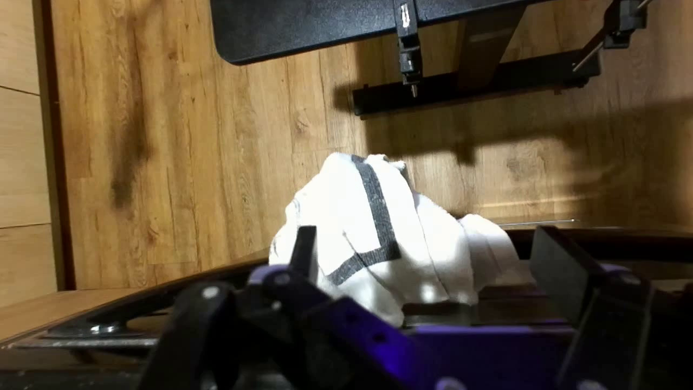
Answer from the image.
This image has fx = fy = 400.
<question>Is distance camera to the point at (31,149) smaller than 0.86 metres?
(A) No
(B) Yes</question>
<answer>(A)</answer>
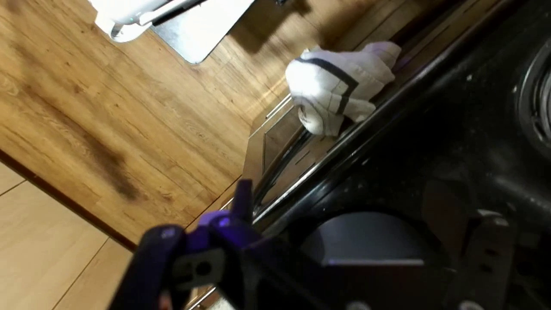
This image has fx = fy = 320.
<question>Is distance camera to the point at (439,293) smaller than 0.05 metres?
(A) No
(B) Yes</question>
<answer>(A)</answer>
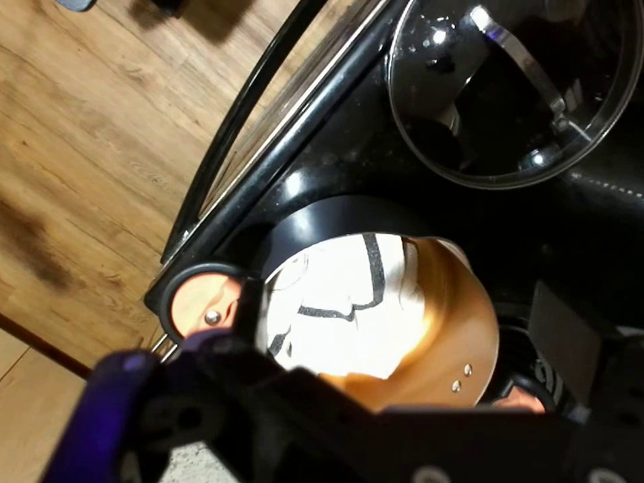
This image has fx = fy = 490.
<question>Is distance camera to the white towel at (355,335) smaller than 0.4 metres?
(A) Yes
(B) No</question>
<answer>(B)</answer>
